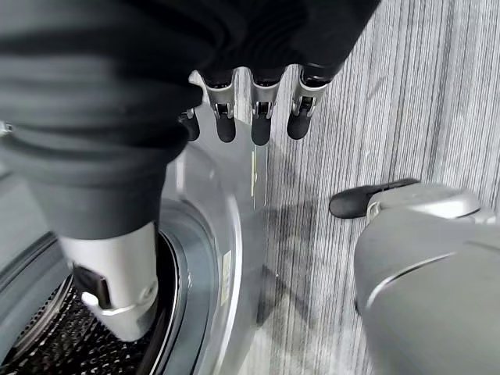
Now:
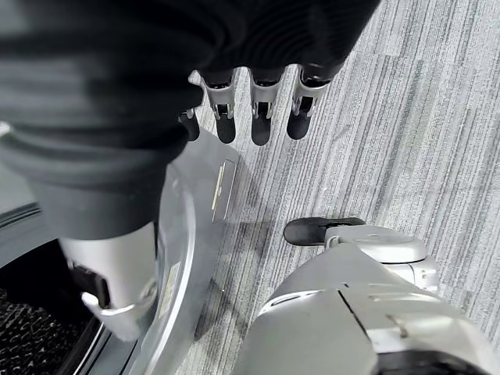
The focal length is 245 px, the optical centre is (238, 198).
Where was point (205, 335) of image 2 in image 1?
[267, 320]
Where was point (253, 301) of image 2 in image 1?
[309, 282]
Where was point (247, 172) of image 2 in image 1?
[279, 153]
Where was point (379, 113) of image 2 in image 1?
[415, 56]
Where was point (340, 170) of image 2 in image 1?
[381, 130]
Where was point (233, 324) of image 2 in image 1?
[292, 307]
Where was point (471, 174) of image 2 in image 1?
out of view
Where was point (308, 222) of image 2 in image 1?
[354, 192]
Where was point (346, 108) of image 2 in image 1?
[376, 60]
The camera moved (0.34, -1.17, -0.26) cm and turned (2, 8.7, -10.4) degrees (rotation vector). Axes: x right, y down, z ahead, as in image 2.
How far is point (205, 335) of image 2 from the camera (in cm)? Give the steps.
Same point in image 1: (267, 320)
Lens distortion: small
Without the rotation = (267, 320) rotated by (-2, -8.7, 10.4) degrees = (206, 331)
Disparity in y = 331 − 335 = -4 px, too small to triangulate
Depth by eye ≈ 66.8 cm
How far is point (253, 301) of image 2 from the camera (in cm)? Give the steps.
Same point in image 1: (309, 282)
Lens distortion: small
Without the rotation = (309, 282) rotated by (-2, -8.7, 10.4) degrees = (254, 297)
Disparity in y = 297 − 301 = -4 px, too small to triangulate
Depth by eye ≈ 63.1 cm
